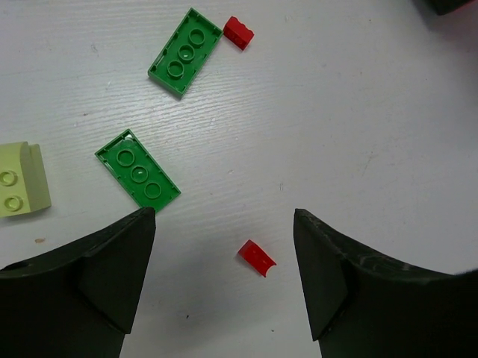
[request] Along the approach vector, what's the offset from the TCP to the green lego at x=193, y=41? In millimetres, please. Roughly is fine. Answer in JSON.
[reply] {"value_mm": 158}
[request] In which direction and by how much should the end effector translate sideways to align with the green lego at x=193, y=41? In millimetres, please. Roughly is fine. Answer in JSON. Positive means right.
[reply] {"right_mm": -29}
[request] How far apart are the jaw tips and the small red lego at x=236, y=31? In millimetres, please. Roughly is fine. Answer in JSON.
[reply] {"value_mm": 166}
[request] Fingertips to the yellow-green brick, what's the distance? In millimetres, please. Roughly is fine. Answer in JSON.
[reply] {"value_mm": 131}
